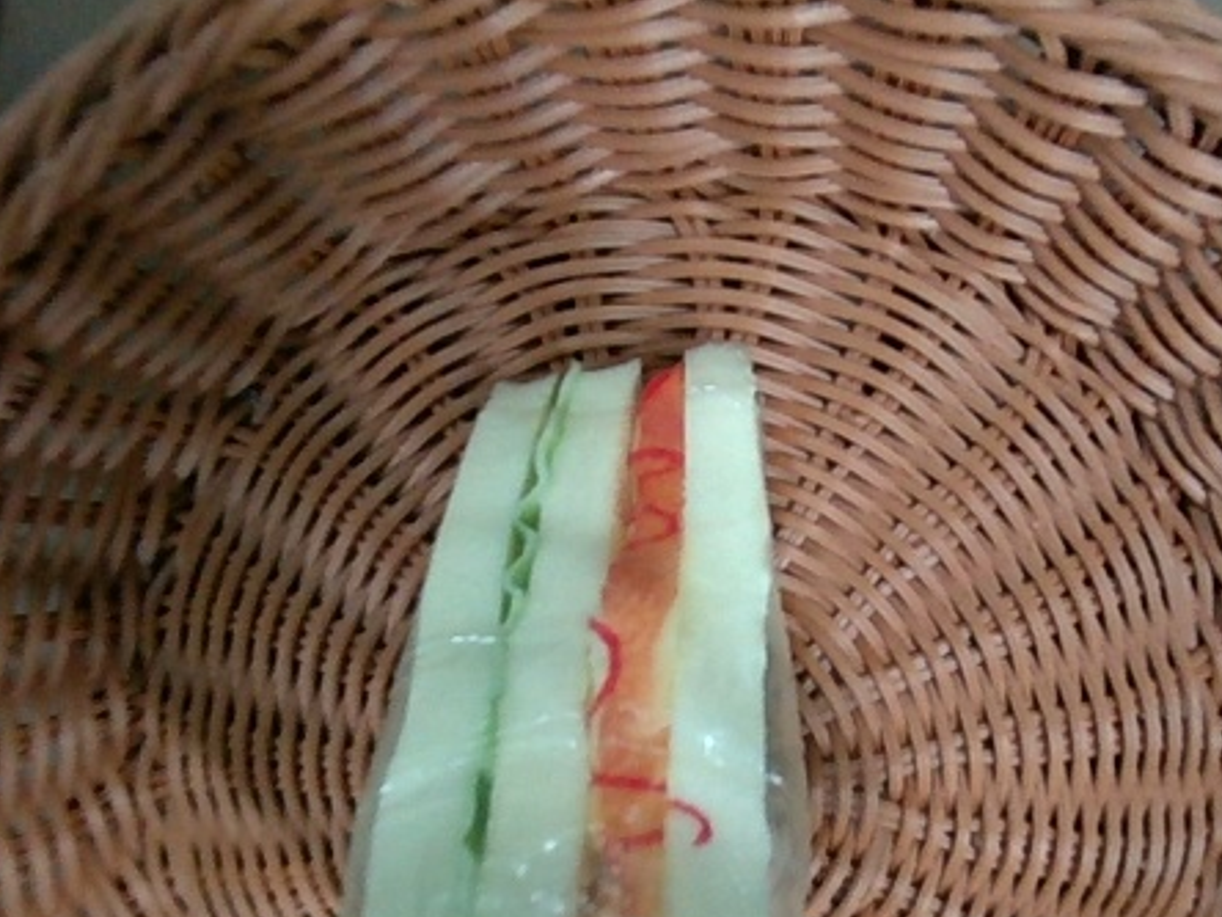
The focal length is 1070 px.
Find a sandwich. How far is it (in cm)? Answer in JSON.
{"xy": [582, 852], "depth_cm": 12.7}
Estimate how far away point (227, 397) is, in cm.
19.9
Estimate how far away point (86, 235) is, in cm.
16.3
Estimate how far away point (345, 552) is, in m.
0.20
